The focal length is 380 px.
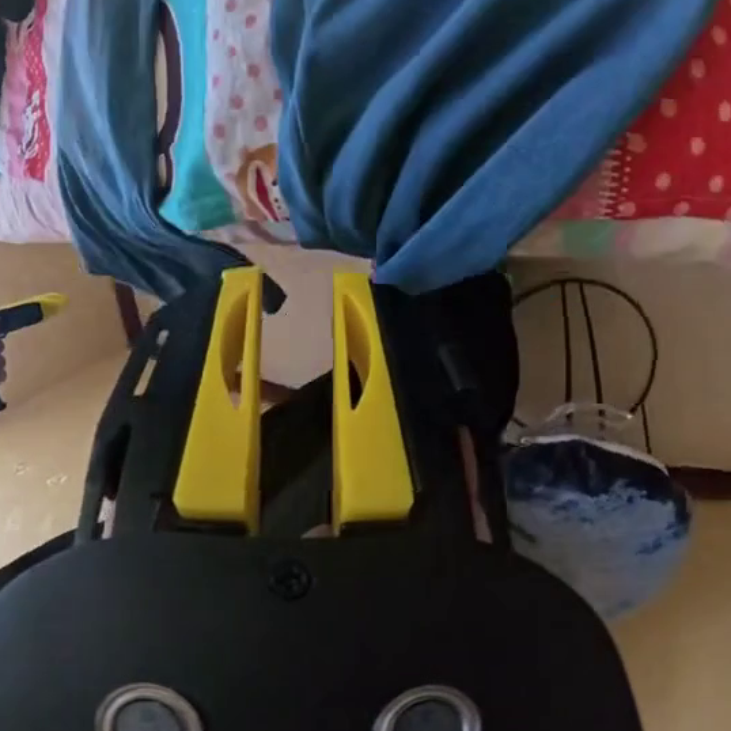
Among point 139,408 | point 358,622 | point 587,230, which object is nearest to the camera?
point 358,622

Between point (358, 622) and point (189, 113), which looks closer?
point (358, 622)

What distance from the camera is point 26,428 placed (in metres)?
1.070

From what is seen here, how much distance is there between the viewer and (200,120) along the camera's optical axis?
209 mm

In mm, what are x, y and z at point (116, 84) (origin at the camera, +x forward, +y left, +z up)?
(205, 198, 223)

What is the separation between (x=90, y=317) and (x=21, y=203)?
3.934 feet

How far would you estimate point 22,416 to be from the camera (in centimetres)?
111.5

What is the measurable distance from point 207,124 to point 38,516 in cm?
117.3

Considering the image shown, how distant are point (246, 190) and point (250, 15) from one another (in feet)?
0.389

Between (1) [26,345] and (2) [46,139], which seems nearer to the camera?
(2) [46,139]

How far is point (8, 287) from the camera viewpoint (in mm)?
1042

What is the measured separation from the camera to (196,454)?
0.221ft

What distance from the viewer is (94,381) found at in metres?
1.399

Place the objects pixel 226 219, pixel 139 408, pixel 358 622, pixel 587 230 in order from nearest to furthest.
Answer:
pixel 358 622
pixel 139 408
pixel 587 230
pixel 226 219

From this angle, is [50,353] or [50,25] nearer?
[50,25]

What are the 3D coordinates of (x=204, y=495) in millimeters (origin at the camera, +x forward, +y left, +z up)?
(63, 27, -24)

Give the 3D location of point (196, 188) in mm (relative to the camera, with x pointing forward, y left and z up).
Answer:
(239, 123, 129)

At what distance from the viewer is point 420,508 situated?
69 mm

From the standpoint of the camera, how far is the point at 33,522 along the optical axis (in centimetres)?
77.3

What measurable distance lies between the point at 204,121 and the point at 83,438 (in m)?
1.323

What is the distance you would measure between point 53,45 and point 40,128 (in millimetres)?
126

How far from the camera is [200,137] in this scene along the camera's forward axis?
21.4 cm

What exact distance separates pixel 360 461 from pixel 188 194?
0.851 feet
